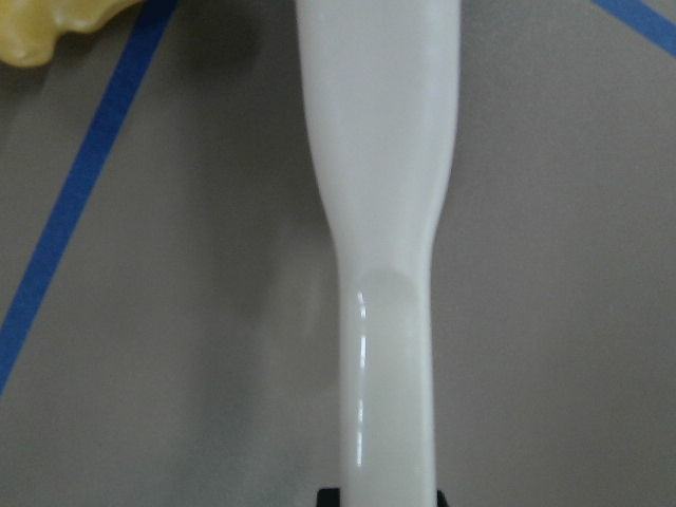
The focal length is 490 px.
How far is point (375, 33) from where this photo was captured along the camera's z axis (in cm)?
11.6

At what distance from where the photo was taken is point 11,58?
151 millimetres

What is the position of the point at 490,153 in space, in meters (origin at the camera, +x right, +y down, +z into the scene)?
(0.059, -0.039, 0.192)

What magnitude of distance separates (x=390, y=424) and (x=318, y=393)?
0.092 meters

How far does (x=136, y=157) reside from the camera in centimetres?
17.8

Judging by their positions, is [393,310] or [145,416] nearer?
[393,310]

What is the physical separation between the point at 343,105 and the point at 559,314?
0.477 ft

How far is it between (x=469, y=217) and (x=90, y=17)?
0.493 ft

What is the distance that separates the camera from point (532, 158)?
0.637 ft

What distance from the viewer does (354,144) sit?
117 millimetres

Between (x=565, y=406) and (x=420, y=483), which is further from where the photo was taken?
(x=565, y=406)

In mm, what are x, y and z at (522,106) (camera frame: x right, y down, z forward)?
(71, -57, 189)

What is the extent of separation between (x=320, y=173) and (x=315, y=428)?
0.128 metres

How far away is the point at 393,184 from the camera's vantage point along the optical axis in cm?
11.6

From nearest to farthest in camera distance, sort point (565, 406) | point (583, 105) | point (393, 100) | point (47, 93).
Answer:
point (393, 100)
point (47, 93)
point (583, 105)
point (565, 406)

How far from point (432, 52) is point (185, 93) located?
97 millimetres

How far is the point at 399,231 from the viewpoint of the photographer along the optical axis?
117 mm

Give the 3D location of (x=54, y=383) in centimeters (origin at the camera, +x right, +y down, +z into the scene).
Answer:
(-11.3, 5.2, 19.3)

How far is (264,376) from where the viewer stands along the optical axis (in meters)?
0.201

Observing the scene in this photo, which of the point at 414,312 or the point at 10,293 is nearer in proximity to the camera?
the point at 414,312

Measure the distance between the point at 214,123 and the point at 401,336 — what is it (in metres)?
0.109

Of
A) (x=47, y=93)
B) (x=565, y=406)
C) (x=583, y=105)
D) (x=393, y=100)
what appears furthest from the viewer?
(x=565, y=406)

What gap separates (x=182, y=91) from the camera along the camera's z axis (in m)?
0.175
